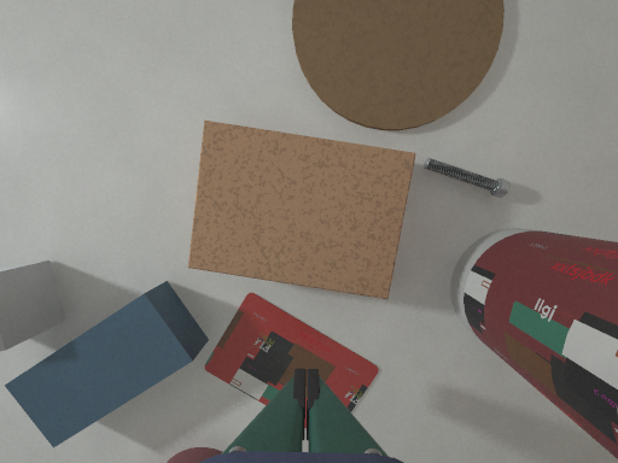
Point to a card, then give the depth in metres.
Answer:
(280,349), 0.169 metres

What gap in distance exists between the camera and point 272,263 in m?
0.139

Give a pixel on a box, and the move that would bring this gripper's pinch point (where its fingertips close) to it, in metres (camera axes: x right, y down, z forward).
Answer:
[298, 209], offset (-0.003, -0.080, -0.002)

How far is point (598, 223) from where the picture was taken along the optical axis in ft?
0.520

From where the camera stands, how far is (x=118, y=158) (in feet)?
0.527

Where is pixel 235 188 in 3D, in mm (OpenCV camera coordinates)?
(-33, -19, 136)

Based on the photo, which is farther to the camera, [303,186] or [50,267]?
[50,267]

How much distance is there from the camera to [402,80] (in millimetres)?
149

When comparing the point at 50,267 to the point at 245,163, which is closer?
the point at 245,163

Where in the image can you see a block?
[109, 364]

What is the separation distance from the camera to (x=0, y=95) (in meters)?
0.159

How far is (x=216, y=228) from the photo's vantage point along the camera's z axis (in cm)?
13.8

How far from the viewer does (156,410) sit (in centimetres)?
17.6

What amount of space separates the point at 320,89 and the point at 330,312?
0.386 feet

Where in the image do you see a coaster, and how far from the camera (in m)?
(396, 56), 0.148 m

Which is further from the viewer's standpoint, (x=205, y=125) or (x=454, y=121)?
(x=454, y=121)

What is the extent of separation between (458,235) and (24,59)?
0.805 ft

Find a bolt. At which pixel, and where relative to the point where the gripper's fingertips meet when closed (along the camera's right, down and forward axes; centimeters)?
(470, 177), offset (8.2, -9.6, 1.3)

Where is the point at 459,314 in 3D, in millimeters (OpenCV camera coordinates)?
(80, 44, 160)

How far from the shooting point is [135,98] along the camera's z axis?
0.157m

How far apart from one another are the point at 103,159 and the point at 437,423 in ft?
0.779

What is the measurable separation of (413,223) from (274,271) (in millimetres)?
78
